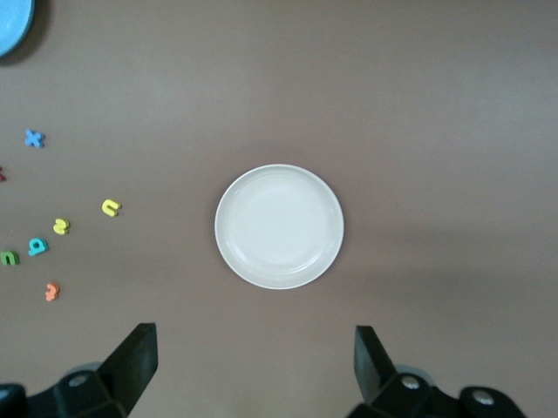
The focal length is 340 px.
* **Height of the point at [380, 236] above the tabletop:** 0 centimetres.
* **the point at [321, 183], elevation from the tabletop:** 2 centimetres.
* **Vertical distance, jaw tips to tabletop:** 38 centimetres.
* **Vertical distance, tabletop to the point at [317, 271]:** 2 centimetres.
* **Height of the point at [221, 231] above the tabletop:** 2 centimetres.
